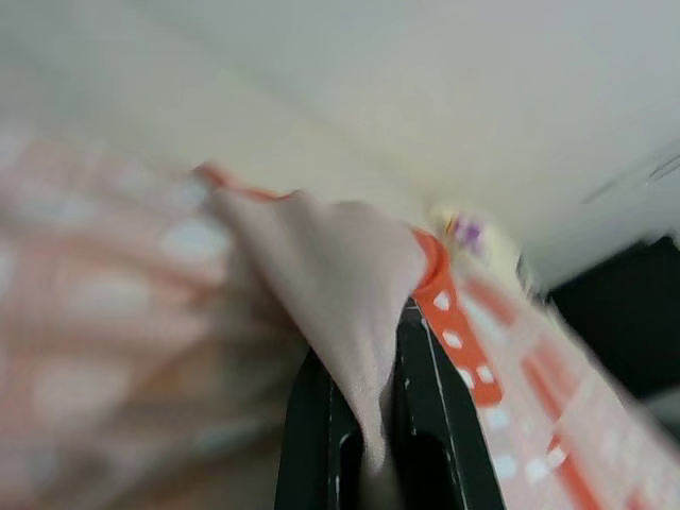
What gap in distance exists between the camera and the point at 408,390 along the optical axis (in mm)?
71

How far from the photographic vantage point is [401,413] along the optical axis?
6.9 cm

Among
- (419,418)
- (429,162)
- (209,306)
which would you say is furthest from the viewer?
(429,162)

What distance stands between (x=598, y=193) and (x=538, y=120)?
13.28 inches

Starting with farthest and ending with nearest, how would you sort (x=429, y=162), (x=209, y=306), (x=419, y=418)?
1. (x=429, y=162)
2. (x=209, y=306)
3. (x=419, y=418)

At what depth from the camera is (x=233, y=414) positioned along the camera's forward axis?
84 millimetres

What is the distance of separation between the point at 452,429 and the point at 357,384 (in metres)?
0.016

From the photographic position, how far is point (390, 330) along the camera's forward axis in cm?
8.0

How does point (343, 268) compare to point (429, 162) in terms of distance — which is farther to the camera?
point (429, 162)

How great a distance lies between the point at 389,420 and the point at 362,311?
0.064ft

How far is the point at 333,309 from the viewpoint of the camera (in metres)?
0.083

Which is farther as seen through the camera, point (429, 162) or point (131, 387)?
point (429, 162)

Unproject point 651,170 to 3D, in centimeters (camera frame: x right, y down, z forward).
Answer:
(75.7, -19.9, 104.6)

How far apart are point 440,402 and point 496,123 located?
880mm

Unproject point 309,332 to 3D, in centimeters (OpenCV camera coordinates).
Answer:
(-0.6, 1.5, 8.2)

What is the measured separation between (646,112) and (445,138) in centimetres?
44.6

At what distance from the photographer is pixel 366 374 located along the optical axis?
73 mm

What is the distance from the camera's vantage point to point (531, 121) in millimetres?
864

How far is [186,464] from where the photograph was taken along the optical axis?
3.04 inches

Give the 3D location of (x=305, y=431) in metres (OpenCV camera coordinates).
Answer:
(-0.006, 0.028, 0.068)

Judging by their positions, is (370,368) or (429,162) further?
(429,162)

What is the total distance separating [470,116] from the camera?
83.4cm
